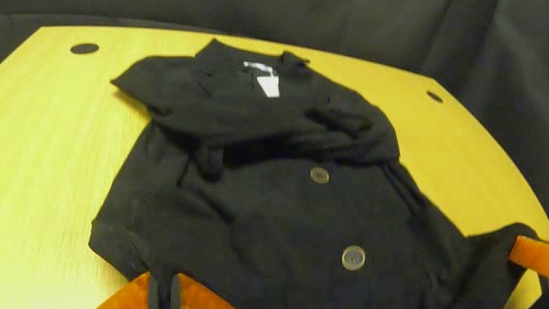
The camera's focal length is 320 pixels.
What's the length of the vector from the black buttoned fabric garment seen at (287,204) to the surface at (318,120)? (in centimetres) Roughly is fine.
13cm
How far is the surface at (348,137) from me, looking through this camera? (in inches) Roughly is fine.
14in
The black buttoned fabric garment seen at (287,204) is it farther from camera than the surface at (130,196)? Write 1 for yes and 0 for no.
1
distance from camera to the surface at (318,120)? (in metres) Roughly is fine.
0.37m
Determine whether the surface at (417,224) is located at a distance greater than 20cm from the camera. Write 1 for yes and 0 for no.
1
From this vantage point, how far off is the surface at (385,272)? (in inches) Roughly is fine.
10in
